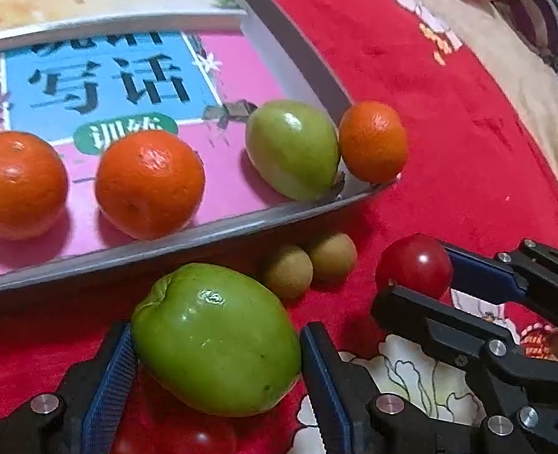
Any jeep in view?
no

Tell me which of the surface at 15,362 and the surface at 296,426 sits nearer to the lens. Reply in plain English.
The surface at 15,362 is nearer.

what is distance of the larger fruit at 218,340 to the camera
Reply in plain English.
Approximately 9.7 cm.

